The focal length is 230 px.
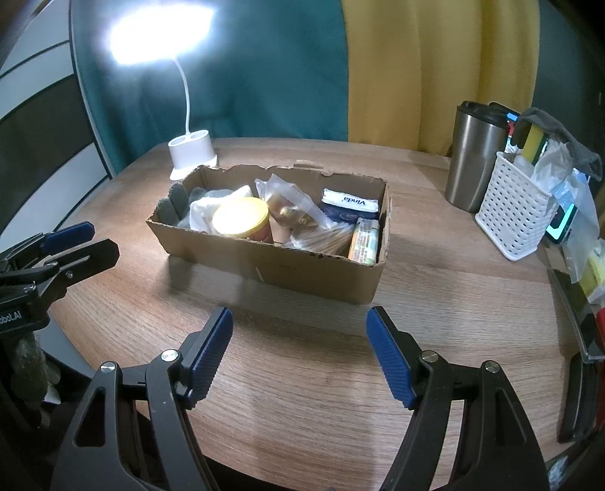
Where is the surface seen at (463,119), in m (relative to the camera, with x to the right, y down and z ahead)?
(0.226, -0.176, 0.225)

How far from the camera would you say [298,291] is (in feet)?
0.76

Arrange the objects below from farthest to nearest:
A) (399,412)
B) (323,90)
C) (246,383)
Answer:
(323,90), (246,383), (399,412)

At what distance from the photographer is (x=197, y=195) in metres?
0.30

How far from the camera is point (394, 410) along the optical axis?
14.3 centimetres

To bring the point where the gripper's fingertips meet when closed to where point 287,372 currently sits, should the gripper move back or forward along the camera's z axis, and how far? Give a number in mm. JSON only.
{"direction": "forward", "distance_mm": 48}

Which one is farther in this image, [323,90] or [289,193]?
[323,90]

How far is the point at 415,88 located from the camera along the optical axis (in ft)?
1.11

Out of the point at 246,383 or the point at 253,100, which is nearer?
the point at 246,383

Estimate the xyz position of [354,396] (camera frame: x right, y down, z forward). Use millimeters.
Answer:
(45, 121, 157)

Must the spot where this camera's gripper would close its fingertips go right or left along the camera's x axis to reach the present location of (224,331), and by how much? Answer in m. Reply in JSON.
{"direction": "left", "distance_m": 0.037}

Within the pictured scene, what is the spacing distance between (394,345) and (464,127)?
31.7 cm

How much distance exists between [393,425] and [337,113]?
54.4cm

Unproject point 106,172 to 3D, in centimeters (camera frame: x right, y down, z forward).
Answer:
(-60.3, -23.4, 51.3)

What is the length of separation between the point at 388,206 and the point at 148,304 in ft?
0.94

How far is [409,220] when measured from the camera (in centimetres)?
29.6

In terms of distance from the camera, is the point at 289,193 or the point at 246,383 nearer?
the point at 246,383

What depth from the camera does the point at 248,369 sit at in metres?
0.18

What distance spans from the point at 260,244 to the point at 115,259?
11.0 centimetres

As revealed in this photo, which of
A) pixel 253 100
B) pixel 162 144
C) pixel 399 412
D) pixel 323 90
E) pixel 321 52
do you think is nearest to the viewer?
pixel 399 412

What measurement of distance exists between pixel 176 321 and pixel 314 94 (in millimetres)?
493

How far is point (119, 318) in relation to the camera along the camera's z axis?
0.701 feet

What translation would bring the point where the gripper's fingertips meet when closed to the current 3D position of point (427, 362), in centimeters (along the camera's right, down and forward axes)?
(4.6, 0.5, -6.1)

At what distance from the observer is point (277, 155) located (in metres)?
0.47

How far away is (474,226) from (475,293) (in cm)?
12.9

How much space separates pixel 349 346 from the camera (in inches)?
7.44

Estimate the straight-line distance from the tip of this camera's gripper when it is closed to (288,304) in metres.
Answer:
0.10
